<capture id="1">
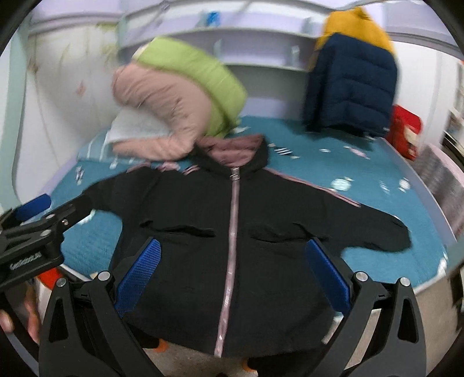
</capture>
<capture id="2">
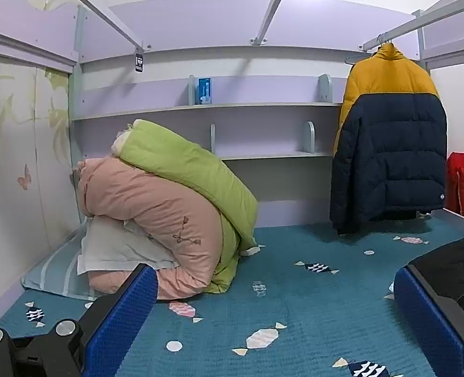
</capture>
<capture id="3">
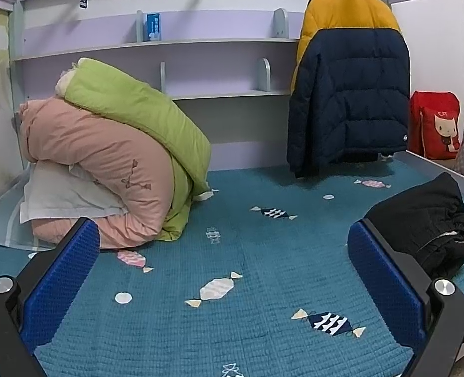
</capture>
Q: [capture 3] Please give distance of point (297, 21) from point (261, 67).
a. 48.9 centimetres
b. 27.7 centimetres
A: a
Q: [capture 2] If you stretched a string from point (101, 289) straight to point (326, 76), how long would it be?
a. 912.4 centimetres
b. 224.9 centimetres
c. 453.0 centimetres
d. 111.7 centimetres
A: b
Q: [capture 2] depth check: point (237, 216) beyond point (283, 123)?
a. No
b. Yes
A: a
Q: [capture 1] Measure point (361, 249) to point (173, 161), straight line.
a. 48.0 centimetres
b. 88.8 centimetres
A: b
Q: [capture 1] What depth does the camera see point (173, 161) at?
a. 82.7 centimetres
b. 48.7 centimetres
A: a
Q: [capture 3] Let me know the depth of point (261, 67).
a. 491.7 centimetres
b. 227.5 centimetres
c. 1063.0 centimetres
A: b
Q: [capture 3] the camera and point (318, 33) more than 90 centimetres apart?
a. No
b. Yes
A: b
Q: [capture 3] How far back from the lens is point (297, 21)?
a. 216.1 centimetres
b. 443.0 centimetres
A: a
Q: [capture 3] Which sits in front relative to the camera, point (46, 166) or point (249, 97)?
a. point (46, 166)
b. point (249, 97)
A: a
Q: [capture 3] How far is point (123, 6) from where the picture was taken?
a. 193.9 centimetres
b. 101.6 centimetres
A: a
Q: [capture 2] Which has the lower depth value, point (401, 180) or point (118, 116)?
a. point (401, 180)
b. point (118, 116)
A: a
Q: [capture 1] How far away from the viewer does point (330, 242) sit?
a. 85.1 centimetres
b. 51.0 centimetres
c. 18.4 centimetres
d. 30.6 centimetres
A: b
